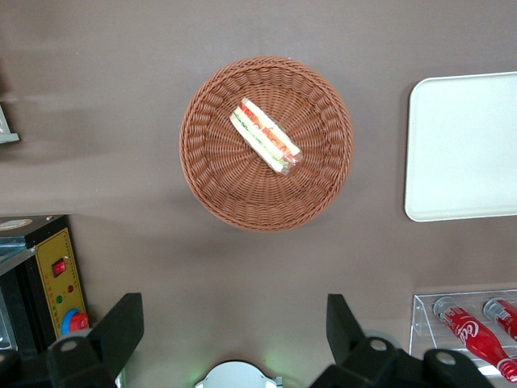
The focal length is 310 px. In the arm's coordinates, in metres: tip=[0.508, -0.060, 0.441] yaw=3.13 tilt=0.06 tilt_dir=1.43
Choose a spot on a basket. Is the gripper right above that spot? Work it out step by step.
Basket: at (254, 198)
Spot straight below the gripper: (254, 173)
Gap right in the image ≈ -0.001 m
Gap up in the image ≈ -0.048 m
Image right, in the arm's axes = (cos(yaw), sin(yaw)) = (cos(3.13), sin(3.13)) = (-1.000, 0.012)
Image up, in the arm's axes = (-sin(yaw), cos(yaw)) = (-0.012, -1.000)
Move = gap right · image right + gap up · image up = -0.001 · (-1.000, 0.012) + (-0.048) · (-0.012, -1.000) = (0.002, 0.048) m
New position = tip + move = (0.508, -0.060) + (0.002, 0.048) = (0.510, -0.012) m
Distance to move = √(0.002² + 0.048²) = 0.048 m
Lined up (within 0.02 m)? 0.048 ≥ 0.02, so no
